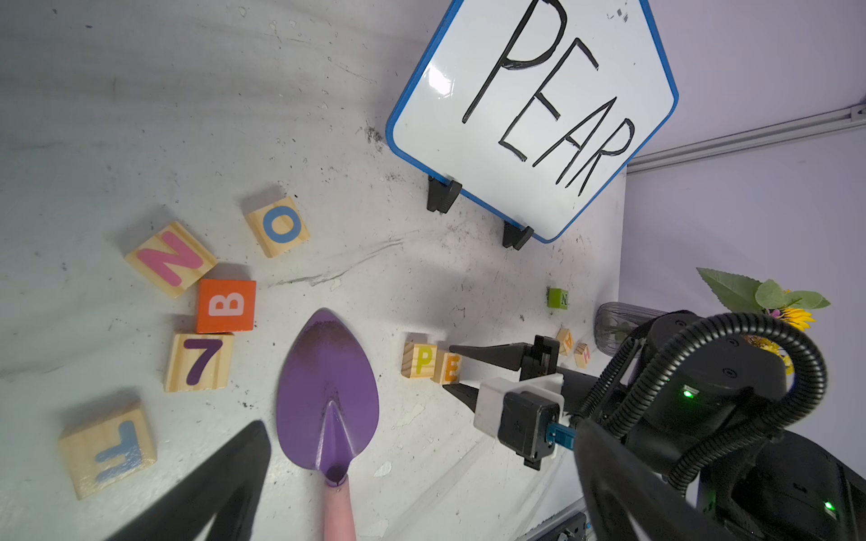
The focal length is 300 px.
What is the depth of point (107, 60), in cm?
16.1
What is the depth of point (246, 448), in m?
0.082
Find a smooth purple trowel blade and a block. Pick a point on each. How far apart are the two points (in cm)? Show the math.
Smooth purple trowel blade: pixel (326, 391), depth: about 21.5 cm
Block: pixel (172, 260), depth: about 16.7 cm
Difference across the image: about 11.0 cm
Depth difference = 21.5 - 16.7 = 4.8 cm
Total distance = sqrt(difference across the image^2 + depth difference^2) = sqrt(11.0^2 + 4.8^2) = 12.0 cm
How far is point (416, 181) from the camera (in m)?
0.303
